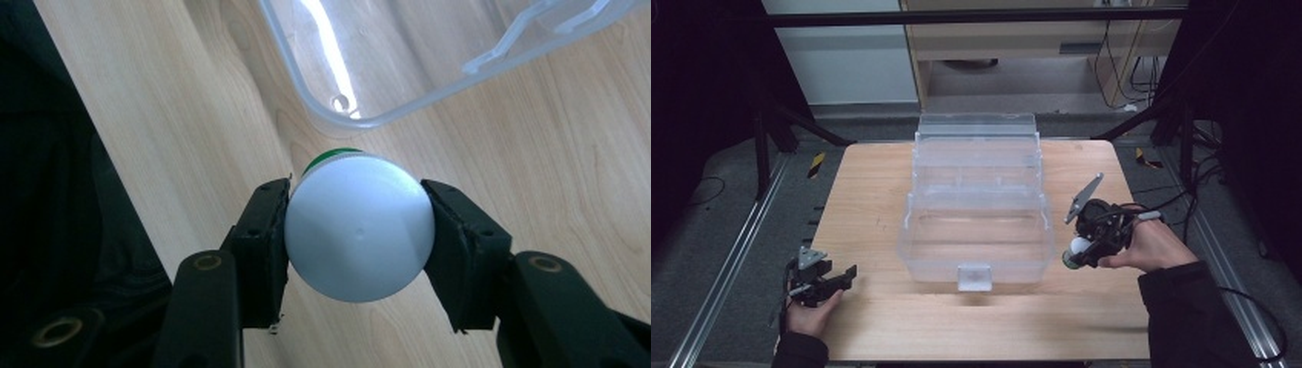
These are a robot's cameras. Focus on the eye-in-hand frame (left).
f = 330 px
Does the gap between the lens and the small white-capped bottle at (361, 233) exceed 5 cm?
yes
Between the spot at (487, 40) and the small white-capped bottle at (361, 233), what's the distance (cm)? A rough figure will do.
26
Find the depth of the spot at (487, 40). Report lengths in cm. A rough figure will do.
27
Looking at this photo, what's the depth of the spot at (286, 164) (cm)? A rough figure will do.
26
Depth of the spot at (206, 110) from the viewer (cm)? A rough figure will do.
26
in the picture how much farther away the spot at (21, 193) is than the spot at (344, 282)
Report lengths in cm. A rough figure will do.
20
